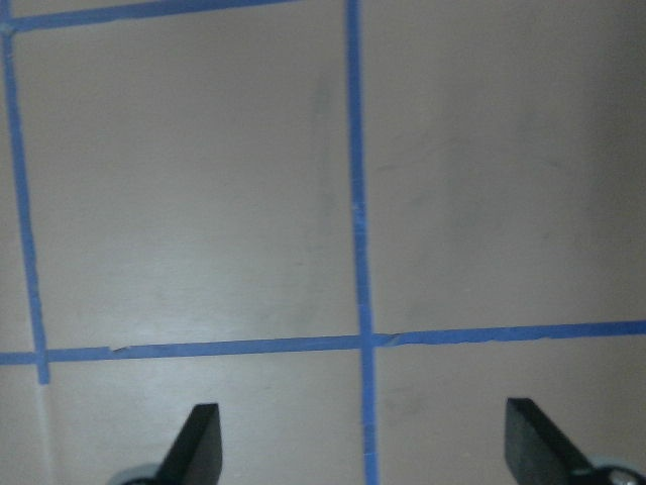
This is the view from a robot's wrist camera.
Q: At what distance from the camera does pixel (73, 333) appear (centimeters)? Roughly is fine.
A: About 36 centimeters from the camera.
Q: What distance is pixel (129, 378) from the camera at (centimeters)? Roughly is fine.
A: Approximately 36 centimeters.
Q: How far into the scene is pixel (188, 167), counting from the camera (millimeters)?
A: Depth: 336 millimeters.
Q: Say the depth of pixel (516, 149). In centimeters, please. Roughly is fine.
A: Depth: 32 centimeters.
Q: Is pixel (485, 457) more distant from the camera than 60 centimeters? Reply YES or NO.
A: NO
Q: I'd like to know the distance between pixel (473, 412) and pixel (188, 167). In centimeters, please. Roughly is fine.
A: Close to 27 centimeters.
